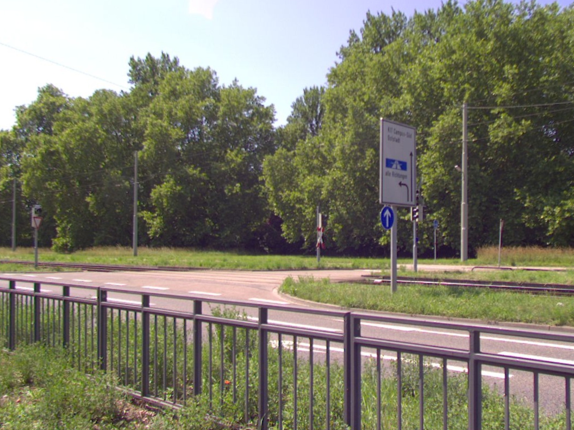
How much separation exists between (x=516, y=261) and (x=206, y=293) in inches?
904

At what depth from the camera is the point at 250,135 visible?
7047cm

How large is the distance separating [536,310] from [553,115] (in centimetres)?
3694

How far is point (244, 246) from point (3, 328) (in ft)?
210

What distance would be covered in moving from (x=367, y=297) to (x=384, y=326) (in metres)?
2.79

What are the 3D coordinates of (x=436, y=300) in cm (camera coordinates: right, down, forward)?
(347, 193, 1234)

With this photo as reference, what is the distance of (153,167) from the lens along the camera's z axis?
6843 cm

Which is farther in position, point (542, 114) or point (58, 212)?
point (58, 212)

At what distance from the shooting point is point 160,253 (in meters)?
56.0

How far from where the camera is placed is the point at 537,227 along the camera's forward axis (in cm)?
3921

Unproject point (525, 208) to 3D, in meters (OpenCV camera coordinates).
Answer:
(17.80, -0.50, 39.55)

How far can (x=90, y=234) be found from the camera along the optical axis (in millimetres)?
69433

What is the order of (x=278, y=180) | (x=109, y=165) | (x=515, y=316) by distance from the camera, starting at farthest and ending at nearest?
(x=109, y=165) → (x=278, y=180) → (x=515, y=316)

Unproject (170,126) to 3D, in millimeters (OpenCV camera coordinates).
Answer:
(-14173, -10572, 67835)

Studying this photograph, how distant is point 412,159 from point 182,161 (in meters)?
66.2

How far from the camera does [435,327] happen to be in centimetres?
1066

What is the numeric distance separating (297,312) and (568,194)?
33165mm

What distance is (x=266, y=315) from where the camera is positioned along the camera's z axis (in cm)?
1225

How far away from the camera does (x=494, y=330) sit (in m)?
10.1

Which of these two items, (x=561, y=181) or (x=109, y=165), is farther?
(x=109, y=165)

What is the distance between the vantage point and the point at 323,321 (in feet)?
37.2

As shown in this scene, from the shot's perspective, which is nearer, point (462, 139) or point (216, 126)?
point (462, 139)

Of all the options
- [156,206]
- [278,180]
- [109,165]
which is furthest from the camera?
[109,165]
